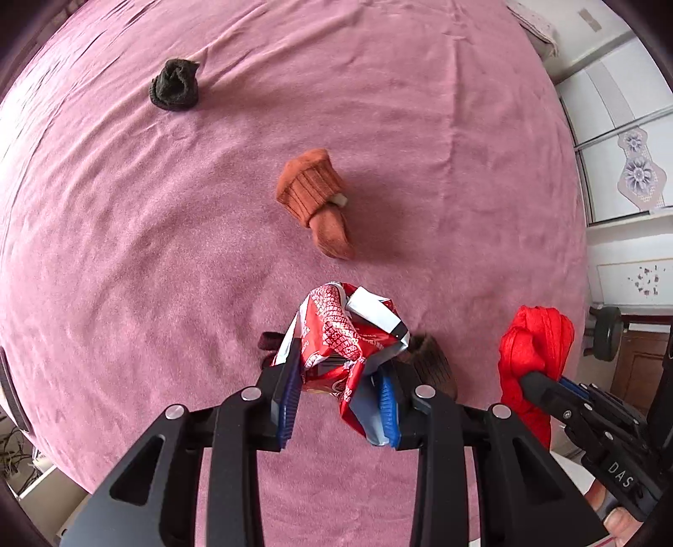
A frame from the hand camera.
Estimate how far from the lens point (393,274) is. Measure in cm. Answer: 22.4 centimeters
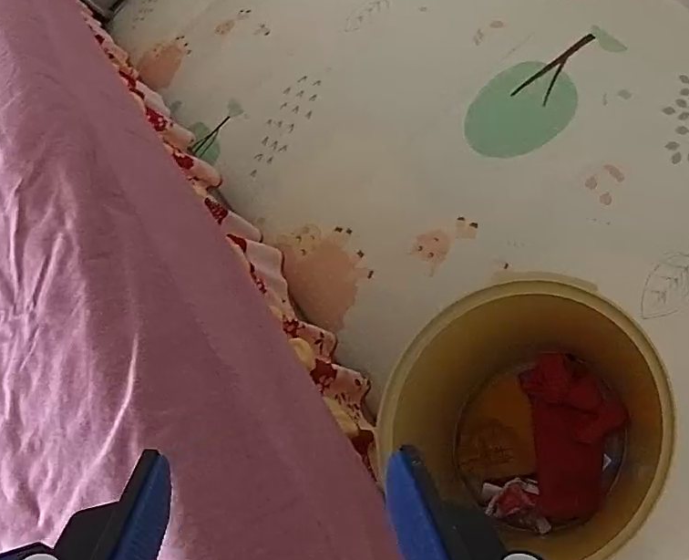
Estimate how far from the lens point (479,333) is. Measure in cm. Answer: 59.3 centimeters
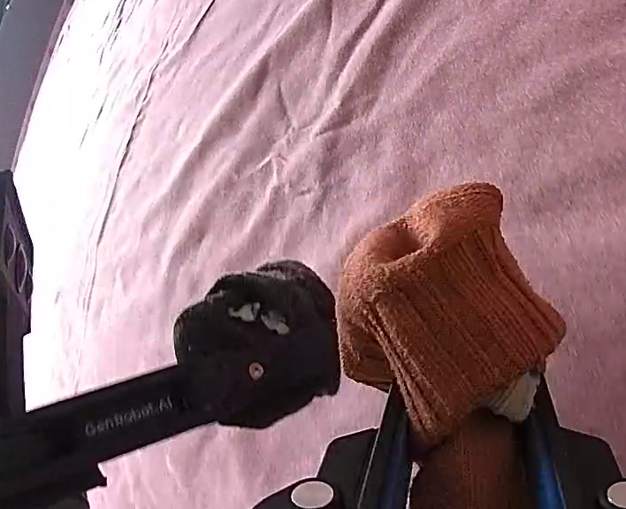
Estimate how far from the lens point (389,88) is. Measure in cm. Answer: 27.9 centimeters
